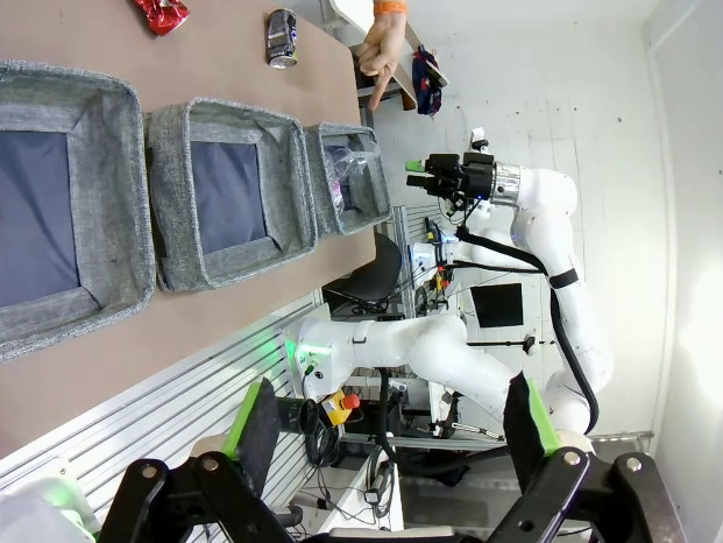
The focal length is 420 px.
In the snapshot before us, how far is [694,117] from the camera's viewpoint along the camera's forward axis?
6.846ft

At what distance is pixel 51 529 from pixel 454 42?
12.526ft

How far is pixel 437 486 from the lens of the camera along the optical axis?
347.7cm

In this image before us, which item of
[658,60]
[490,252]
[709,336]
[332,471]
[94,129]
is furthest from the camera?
[658,60]

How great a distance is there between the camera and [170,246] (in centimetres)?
45.0

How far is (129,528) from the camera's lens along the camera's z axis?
7.2cm

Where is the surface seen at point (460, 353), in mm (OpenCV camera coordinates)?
(208, 173, 863)

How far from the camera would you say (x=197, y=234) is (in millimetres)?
434

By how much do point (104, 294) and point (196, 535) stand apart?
1.700 feet

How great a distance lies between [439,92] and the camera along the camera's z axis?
2.706 meters

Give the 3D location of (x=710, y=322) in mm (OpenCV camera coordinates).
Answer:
(2385, 336, 2164)

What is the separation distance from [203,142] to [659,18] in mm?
3375

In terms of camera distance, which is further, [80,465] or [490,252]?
[490,252]

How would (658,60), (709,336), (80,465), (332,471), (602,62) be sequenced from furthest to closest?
1. (602,62)
2. (658,60)
3. (709,336)
4. (332,471)
5. (80,465)

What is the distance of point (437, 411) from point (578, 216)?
2107mm

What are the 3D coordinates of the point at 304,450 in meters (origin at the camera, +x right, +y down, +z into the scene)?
(-0.149, 0.463, 1.023)

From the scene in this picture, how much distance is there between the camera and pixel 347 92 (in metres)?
1.045

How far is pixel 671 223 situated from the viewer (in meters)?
2.783

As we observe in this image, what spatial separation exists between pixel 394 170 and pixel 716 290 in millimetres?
2792

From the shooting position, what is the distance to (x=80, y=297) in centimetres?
35.8

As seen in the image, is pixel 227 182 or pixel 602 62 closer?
pixel 227 182

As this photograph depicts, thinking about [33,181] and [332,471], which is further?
[332,471]

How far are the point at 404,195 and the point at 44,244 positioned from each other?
3524mm
